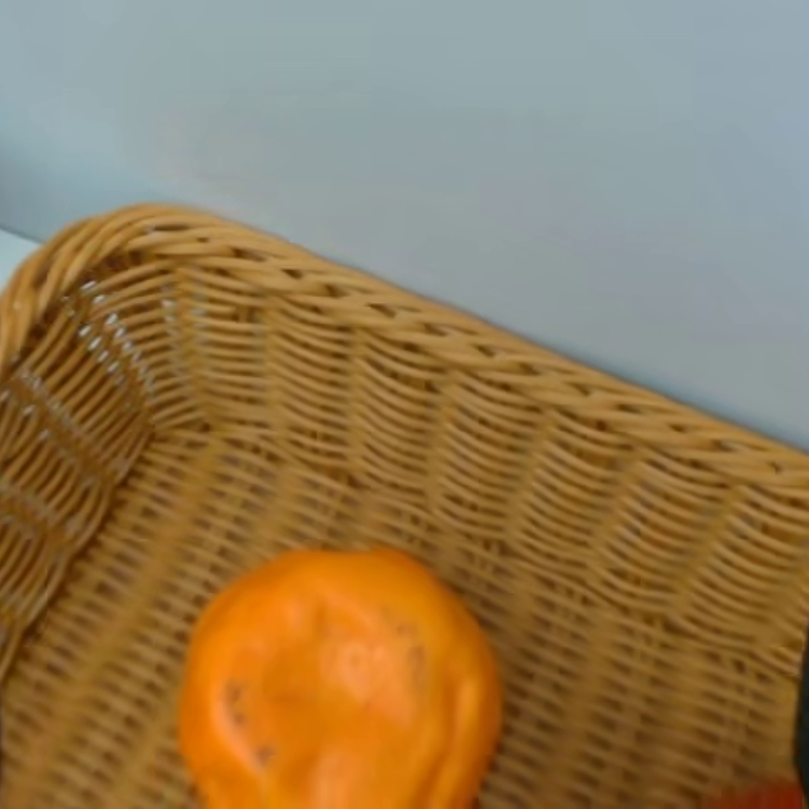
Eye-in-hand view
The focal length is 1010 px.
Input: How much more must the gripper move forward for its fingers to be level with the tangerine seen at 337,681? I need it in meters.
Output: 0.08 meters.
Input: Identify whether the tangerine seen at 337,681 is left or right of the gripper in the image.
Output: Left.
